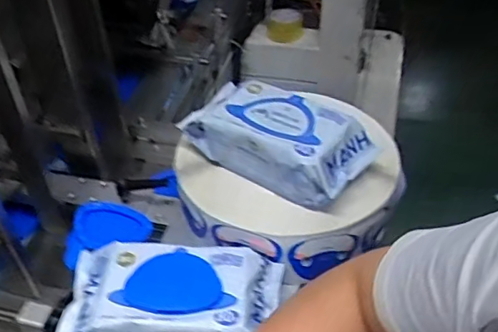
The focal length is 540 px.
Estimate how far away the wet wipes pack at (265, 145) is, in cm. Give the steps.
Opposite edges: (207, 103), (356, 177)
Physical span ≈ 20.1 cm
Apparent span = √((356 - 207)² + (177 - 103)²) = 166 px
Depth = focal length · physical span / apparent span = 540 · 20.1 / 166 = 65.4 cm
